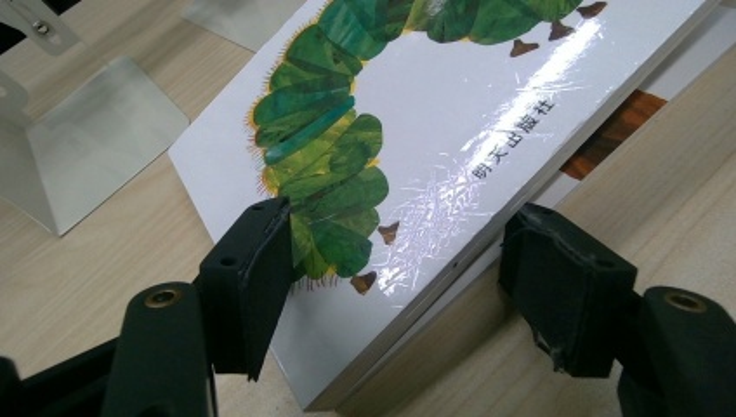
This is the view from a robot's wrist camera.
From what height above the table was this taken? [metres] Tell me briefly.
It's 0.109 metres up.

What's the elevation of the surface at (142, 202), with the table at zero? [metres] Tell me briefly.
Its height is 0.000 metres.

